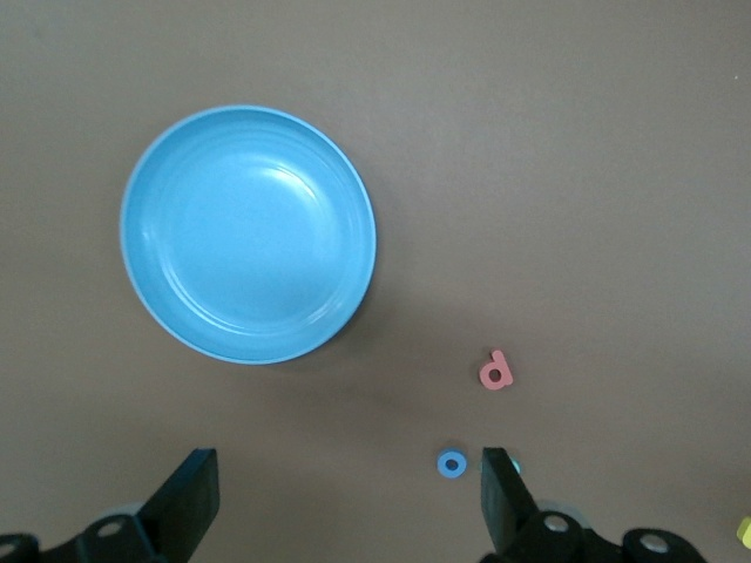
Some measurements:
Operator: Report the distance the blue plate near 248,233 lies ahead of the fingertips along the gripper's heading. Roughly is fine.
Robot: 0.21m
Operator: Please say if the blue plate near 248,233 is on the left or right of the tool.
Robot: Left
